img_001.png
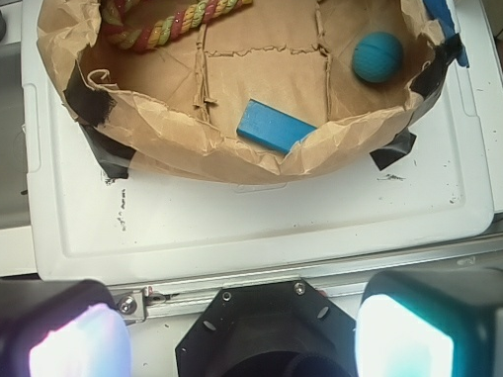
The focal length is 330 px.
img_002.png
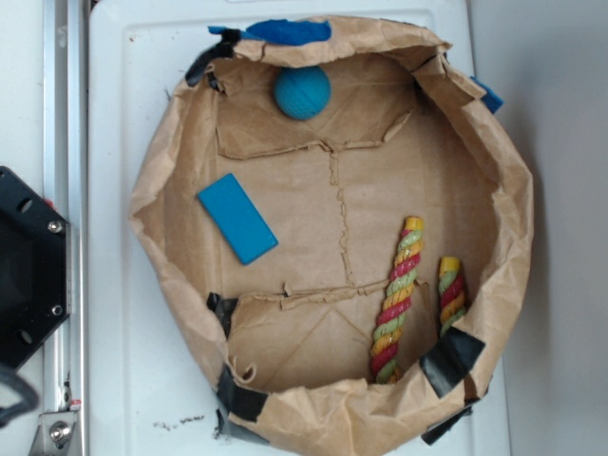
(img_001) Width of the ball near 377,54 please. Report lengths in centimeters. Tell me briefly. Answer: 3.7 centimetres
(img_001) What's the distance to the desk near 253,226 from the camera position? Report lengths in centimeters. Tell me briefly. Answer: Depth: 28.0 centimetres.
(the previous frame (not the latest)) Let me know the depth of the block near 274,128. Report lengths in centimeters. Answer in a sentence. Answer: Its depth is about 27.0 centimetres.
